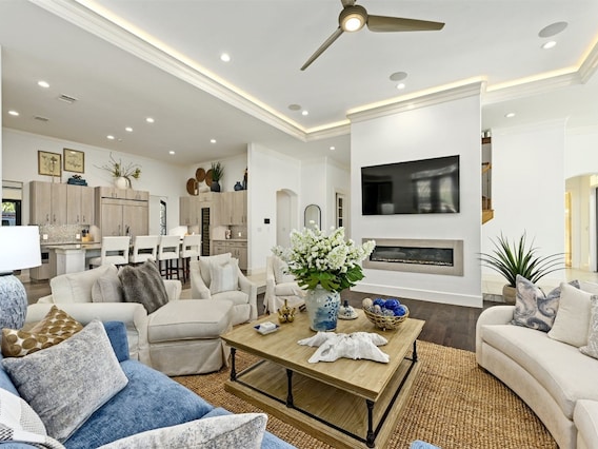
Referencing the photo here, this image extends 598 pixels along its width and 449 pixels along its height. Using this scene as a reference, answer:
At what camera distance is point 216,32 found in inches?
116

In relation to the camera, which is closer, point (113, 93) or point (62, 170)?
point (113, 93)

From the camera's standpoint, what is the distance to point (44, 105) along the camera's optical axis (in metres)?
4.38

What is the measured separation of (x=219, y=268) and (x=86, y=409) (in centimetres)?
213

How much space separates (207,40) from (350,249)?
2.85 metres

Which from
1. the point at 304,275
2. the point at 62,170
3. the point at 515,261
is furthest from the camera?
the point at 62,170

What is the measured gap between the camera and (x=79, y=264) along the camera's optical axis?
4762 mm

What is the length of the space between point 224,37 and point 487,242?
5.58 m

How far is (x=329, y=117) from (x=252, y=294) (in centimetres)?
362

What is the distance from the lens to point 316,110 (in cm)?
485

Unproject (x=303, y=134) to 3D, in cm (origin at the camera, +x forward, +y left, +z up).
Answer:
(587, -11, 193)

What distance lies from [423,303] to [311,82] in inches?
143

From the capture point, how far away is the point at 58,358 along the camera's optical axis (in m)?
1.10

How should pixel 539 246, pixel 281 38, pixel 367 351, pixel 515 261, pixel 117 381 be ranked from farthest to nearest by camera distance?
pixel 539 246 > pixel 515 261 > pixel 281 38 > pixel 367 351 > pixel 117 381

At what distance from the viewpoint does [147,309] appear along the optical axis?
2.33 metres

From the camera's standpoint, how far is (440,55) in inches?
129

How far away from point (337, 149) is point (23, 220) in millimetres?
6851

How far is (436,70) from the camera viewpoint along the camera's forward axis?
360cm

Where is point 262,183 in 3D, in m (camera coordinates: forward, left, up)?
(6.48, 0.86, 0.96)

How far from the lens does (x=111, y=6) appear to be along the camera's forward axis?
262 centimetres

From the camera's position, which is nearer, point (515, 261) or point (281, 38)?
point (281, 38)

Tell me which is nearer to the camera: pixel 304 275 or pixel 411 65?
pixel 304 275

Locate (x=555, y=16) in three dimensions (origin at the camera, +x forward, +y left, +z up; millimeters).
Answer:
(2659, -2524, 2046)
